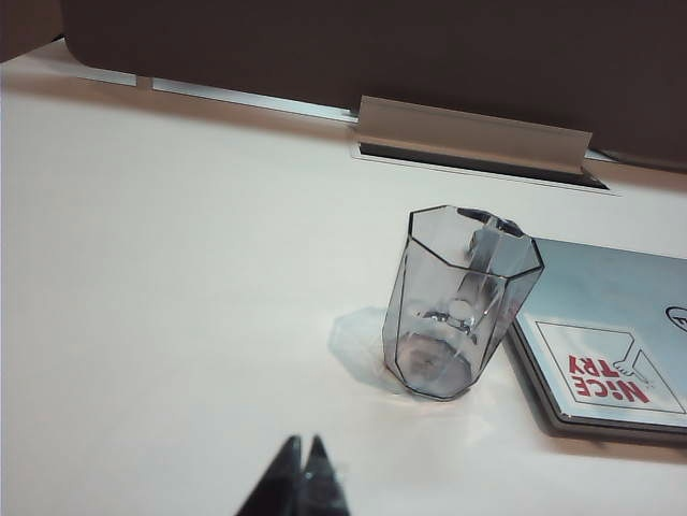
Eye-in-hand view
[request] Distance of the silver laptop at (599, 332) from the gripper fingertips? Reply in plain English.
[reply] The distance separating the silver laptop at (599, 332) from the fingertips is 0.334 metres.
